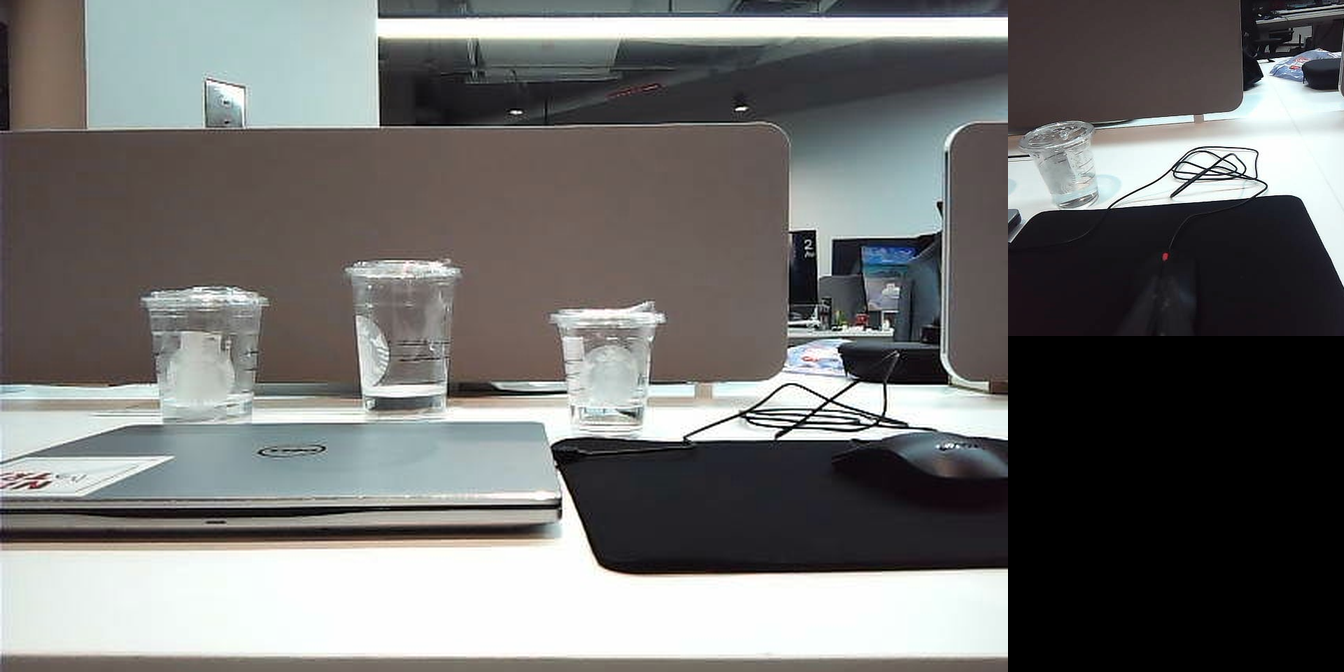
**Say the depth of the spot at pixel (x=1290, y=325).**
251 mm

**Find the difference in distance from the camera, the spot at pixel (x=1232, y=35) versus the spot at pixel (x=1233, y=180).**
150 mm

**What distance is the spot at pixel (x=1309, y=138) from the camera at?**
585 mm

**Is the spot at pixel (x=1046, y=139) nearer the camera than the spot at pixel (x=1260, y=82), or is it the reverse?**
the spot at pixel (x=1046, y=139)

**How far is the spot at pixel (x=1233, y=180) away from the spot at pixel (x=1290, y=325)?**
251 mm

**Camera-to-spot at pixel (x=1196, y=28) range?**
630 mm

